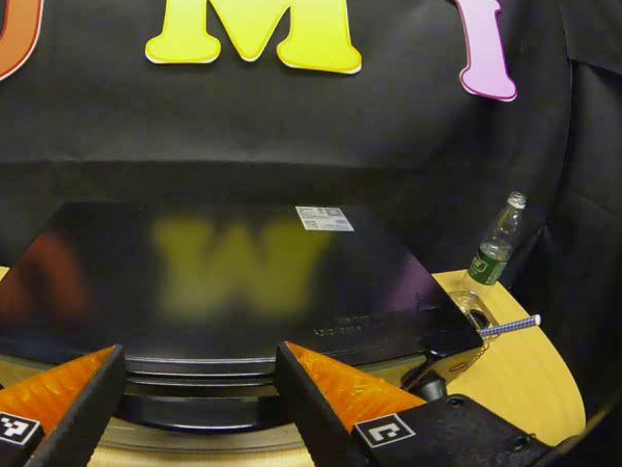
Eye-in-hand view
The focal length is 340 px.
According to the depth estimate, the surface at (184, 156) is 18.4 in from the camera.
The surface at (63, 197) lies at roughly 16.2 in from the camera.
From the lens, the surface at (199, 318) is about 6.3 in away.
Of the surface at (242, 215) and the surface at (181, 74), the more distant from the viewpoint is the surface at (181, 74).
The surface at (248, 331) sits 6.3 in from the camera.
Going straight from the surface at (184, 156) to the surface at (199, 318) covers 15.1 in.
